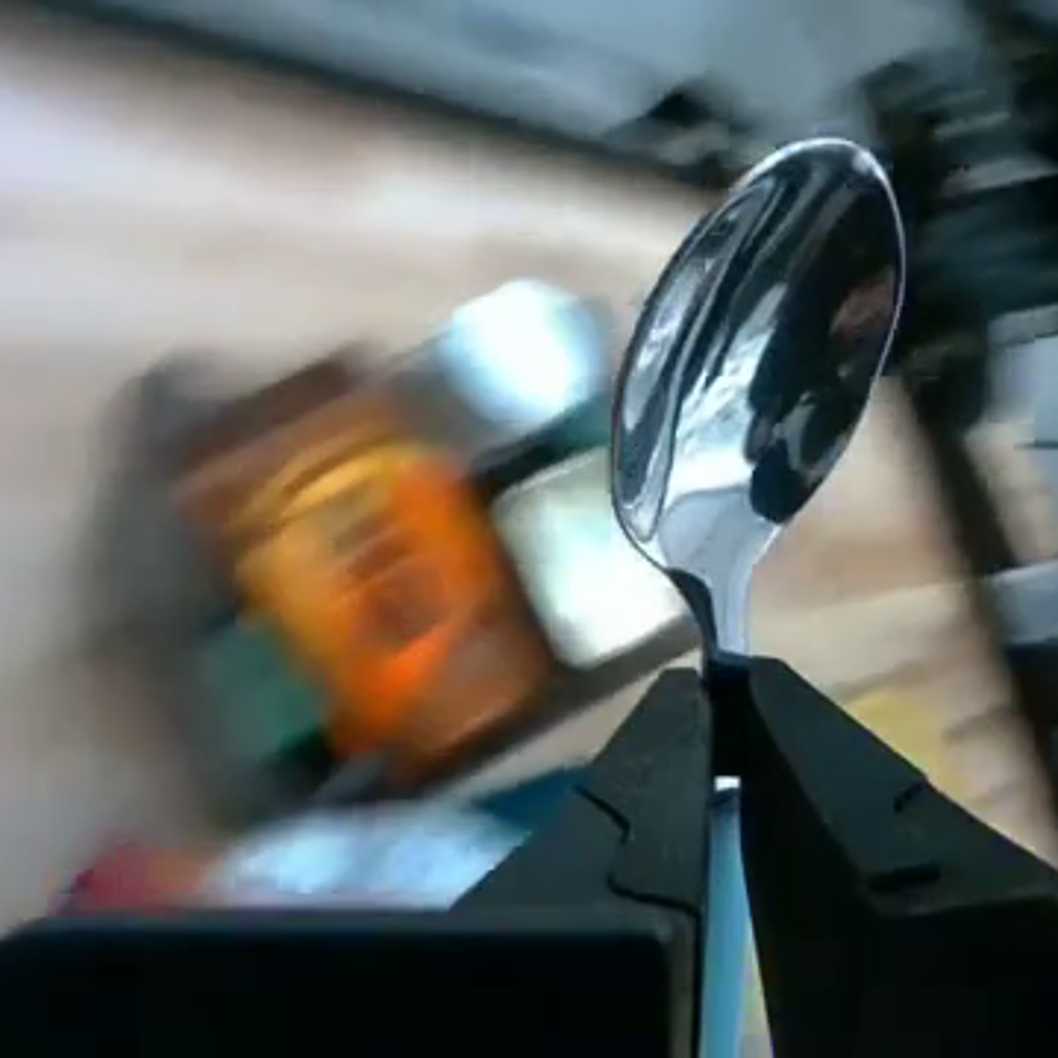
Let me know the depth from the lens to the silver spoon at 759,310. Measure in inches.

Roughly 4 in

